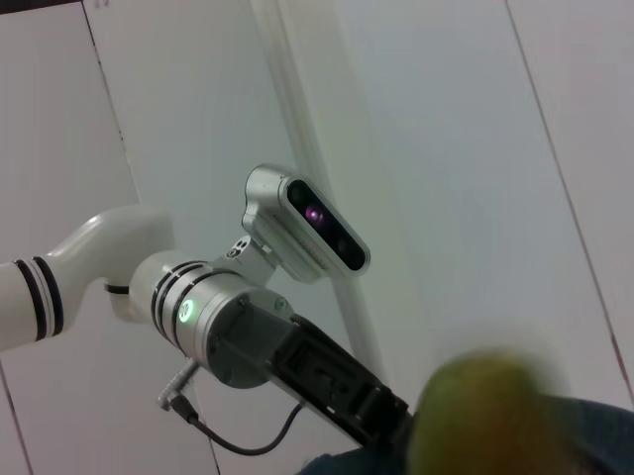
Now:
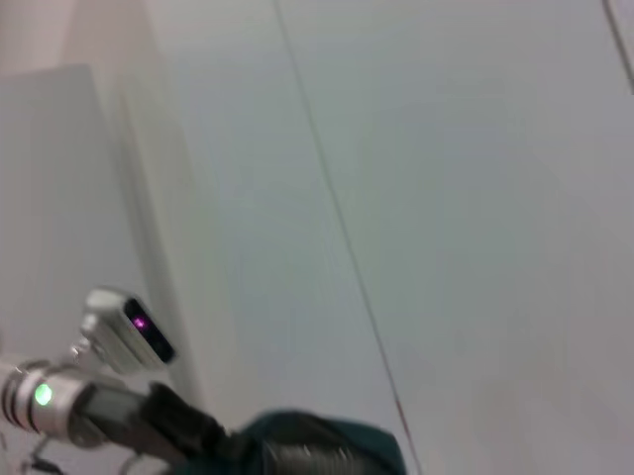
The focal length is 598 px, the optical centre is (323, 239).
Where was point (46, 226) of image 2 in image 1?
[206, 135]
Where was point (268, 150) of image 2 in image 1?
[442, 24]
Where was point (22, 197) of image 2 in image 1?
[182, 106]
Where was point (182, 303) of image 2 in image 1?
[342, 214]
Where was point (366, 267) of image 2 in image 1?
[577, 168]
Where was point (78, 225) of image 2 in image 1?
[237, 133]
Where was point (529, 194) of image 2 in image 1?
out of view
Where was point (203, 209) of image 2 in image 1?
[362, 107]
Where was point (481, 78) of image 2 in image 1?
out of view
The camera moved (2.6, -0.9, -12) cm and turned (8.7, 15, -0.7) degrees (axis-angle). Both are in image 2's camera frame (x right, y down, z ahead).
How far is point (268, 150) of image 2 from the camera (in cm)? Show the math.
Match in image 1: (442, 24)
Lens distortion: small
With the camera's turn undone = (442, 24) rotated by (-8.7, -15, 0.7) degrees = (284, 126)
Shift in y = 126 - 150 = -24 px
Pixels from centre = 126 - 239 = -113 px
Depth = (focal length × move down - pixels from centre × move ahead) / shift = (598 × (-0.9) - (-113) × (-12)) / (-24) = (-538.2 - 1356) / (-24) = -1894.2 / (-24) = 78.9 cm
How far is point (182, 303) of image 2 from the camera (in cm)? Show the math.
Match in image 1: (342, 214)
Lens distortion: small
With the camera's turn undone = (342, 214) rotated by (-8.7, -15, 0.7) degrees = (182, 305)
Shift in y = 305 - 303 = 2 px, too small to triangulate
Depth ≈ 119.8 cm
